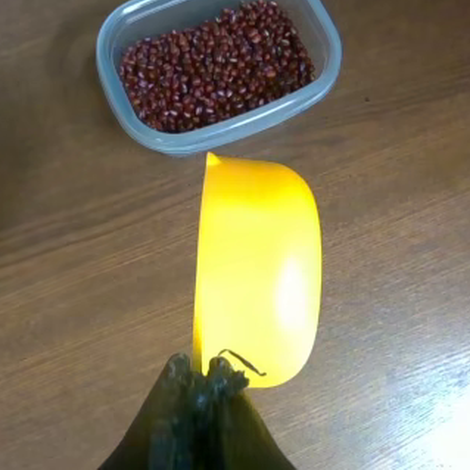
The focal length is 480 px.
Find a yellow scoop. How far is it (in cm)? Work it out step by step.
Pixel: (258, 283)
Edge pixels: (198, 268), (320, 275)
Apparent size = √((320 - 198)² + (275 - 268)²) = 122 px
True size ≈ 2.6 cm
Depth = focal length · true size / apparent size = 480 · 2.6 / 122 = 10.2 cm
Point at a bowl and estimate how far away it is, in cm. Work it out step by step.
Pixel: (189, 0)
Edge pixels: (106, 98), (327, 15)
Apparent size = √((327 - 106)² + (98 - 15)²) = 236 px
True size ≈ 16.3 cm
Depth = focal length · true size / apparent size = 480 · 16.3 / 236 = 33.2 cm
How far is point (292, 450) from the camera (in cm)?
33.0
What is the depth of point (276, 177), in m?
0.107
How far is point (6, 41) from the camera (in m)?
0.405
